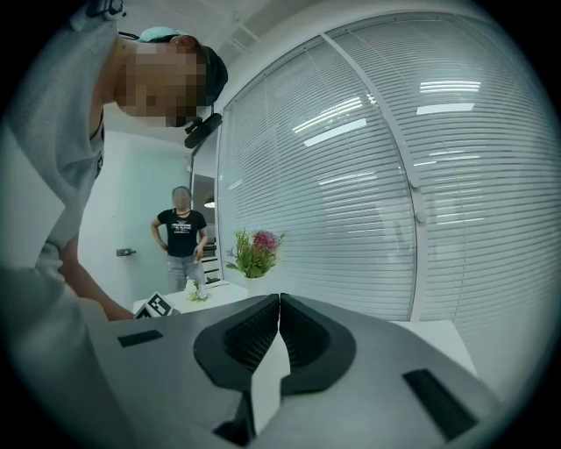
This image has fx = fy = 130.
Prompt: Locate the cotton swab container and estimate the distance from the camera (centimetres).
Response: not in this picture

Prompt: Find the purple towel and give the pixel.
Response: no purple towel visible

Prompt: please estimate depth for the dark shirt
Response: roughly 106.7 centimetres

